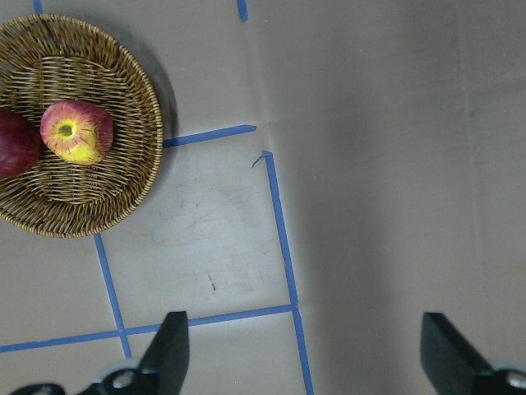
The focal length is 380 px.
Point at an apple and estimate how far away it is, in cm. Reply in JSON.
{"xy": [76, 127], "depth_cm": 40.3}
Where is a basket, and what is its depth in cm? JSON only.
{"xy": [57, 58], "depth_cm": 44.4}
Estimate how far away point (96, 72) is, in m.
0.448
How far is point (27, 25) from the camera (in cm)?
41.9
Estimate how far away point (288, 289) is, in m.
0.497
